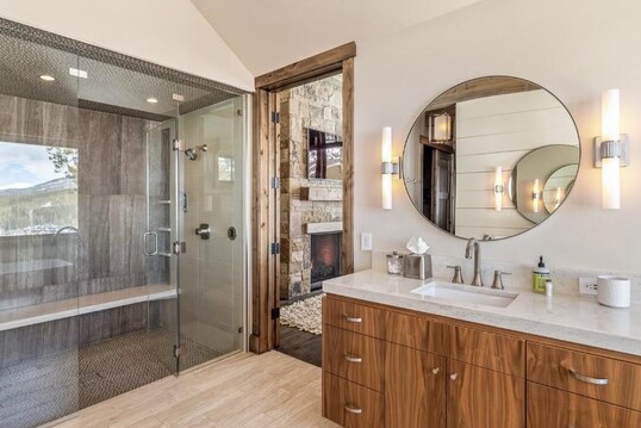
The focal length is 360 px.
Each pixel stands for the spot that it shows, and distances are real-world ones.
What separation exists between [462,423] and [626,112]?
5.25 ft

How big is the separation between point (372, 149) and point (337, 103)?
3247 millimetres

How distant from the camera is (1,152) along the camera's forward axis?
247 centimetres

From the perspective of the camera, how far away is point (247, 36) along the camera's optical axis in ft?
9.34

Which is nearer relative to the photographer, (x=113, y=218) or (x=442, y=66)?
(x=442, y=66)

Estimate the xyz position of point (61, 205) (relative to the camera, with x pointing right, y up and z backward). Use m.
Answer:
(-2.02, 0.07, -2.69)

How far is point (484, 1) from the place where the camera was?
6.77 feet

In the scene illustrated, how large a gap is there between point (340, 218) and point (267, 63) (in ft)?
9.97

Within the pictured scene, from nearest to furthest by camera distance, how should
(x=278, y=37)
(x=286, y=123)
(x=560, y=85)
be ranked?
(x=560, y=85), (x=278, y=37), (x=286, y=123)

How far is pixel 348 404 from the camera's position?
2.04 meters

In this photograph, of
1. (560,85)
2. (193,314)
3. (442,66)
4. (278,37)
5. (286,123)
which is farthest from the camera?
(286,123)

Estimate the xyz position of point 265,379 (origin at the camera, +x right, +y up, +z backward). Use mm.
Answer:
(-441, -1294, -2818)

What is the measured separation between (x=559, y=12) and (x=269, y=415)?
9.30 feet

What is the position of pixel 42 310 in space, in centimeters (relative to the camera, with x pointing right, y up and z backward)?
(-223, -77, -277)

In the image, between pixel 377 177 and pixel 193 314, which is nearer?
pixel 377 177

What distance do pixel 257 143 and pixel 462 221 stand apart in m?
1.92

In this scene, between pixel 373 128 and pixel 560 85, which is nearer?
pixel 560 85

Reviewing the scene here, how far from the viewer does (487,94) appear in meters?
2.09

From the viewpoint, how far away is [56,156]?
268cm

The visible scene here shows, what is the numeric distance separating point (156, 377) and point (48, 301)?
1.10 meters

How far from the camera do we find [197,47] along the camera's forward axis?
2.79m

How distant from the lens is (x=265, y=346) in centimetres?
333

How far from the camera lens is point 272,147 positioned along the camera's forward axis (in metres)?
3.35
